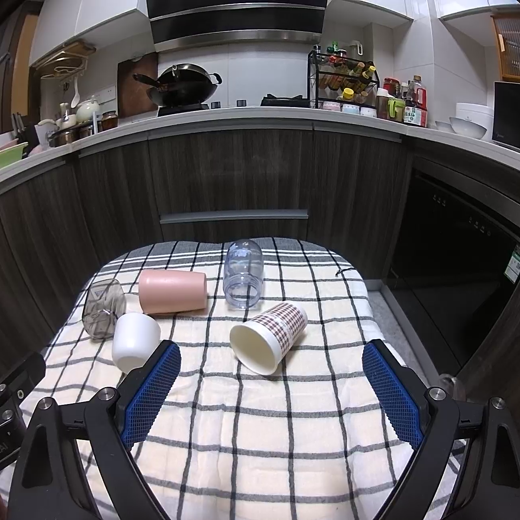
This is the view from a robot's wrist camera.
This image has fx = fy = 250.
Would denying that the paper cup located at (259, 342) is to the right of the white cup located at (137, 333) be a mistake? Yes
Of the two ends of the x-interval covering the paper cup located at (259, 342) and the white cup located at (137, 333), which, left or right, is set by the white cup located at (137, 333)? Left
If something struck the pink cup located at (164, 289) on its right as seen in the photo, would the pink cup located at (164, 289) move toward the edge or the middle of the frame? The edge
